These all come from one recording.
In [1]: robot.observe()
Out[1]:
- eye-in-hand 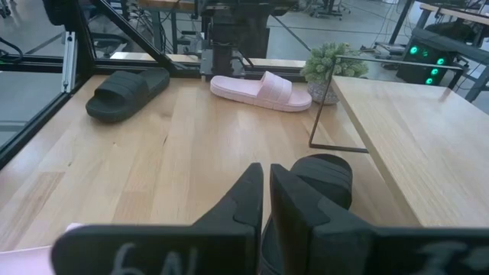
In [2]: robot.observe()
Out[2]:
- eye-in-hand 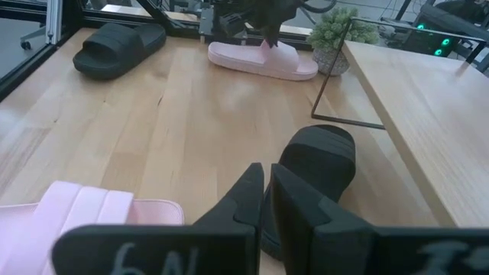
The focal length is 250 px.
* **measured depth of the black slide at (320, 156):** 30.9cm
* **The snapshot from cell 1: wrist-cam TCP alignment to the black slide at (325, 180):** Right 9.5cm and down 11.1cm
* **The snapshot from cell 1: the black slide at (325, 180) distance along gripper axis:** 18.9cm
